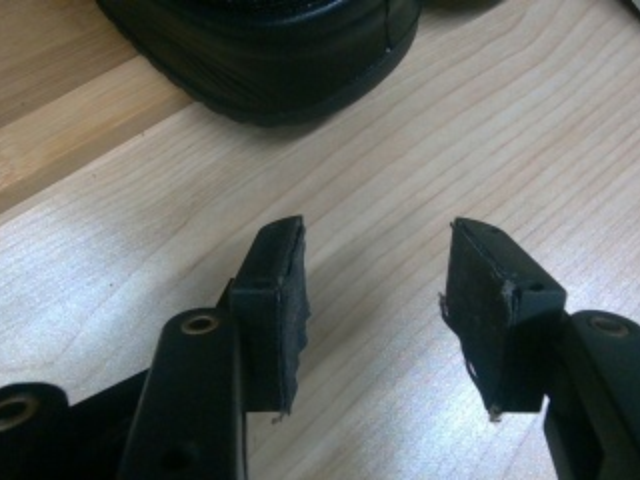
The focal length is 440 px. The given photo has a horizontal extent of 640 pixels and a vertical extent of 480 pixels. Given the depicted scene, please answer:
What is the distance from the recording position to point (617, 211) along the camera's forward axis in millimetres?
158

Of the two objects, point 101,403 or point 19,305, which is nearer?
point 101,403

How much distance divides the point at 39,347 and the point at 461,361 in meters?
0.13

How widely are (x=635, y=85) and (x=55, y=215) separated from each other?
0.745 feet

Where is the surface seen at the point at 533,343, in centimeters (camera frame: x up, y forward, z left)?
(-1.8, 7.4, -3.7)

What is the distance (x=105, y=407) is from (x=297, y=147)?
0.11m

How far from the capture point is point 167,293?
0.465 ft

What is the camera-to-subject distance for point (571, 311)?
146 millimetres

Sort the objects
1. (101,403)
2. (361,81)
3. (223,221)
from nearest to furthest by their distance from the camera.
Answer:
(101,403), (361,81), (223,221)

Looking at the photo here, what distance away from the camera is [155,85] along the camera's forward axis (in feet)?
0.49

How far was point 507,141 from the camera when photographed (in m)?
0.16

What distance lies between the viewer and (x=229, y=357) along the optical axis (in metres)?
0.07

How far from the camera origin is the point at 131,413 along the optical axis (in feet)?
0.22

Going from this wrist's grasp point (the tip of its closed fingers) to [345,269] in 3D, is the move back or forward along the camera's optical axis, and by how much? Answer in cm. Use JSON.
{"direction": "forward", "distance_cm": 3.4}

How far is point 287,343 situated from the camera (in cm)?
8.0

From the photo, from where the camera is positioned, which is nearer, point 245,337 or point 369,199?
point 245,337

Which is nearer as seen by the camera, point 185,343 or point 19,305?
point 185,343

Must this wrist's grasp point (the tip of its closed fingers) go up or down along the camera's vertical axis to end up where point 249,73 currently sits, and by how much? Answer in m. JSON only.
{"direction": "up", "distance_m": 0.054}

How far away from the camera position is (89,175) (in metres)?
0.15

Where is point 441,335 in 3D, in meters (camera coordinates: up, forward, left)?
(-0.031, 0.142, -0.040)

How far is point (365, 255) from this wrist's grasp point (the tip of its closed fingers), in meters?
0.04

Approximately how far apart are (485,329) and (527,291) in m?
0.01

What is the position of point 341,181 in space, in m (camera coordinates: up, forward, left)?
(0.021, 0.155, -0.008)

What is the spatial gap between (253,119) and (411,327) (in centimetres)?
8.4

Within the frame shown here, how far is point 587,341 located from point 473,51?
0.14m

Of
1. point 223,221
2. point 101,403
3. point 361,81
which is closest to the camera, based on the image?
point 101,403

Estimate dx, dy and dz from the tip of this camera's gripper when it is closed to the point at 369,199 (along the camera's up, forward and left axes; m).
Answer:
(0.022, 0.041, -0.003)
